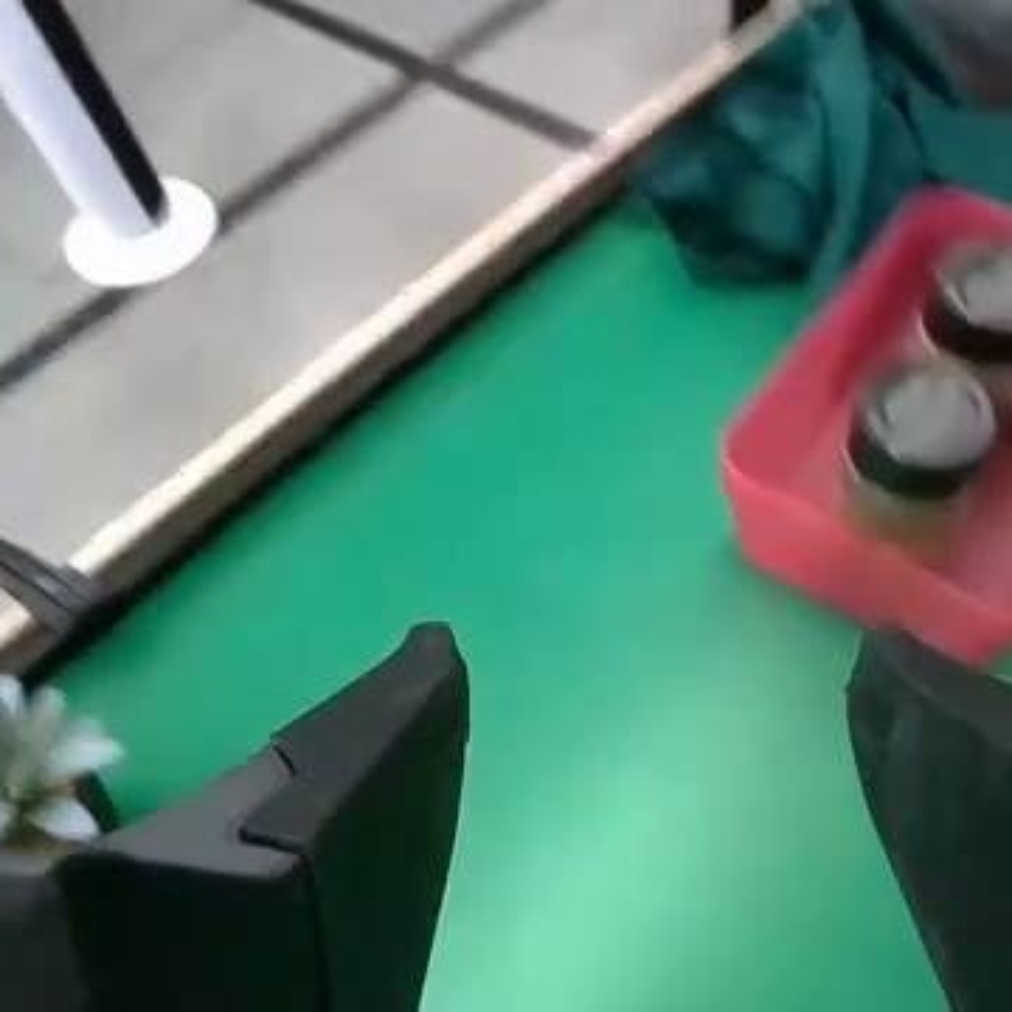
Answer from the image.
Physically, the small spice container seen at (920, 423) is about 6.0 cm in length.
The small spice container seen at (920, 423) is roughly 4.2 cm across.
Looking through the camera, the pink tray is about 29.9 cm away.
The small spice container seen at (920, 423) has a depth from the camera of 28.9 cm.
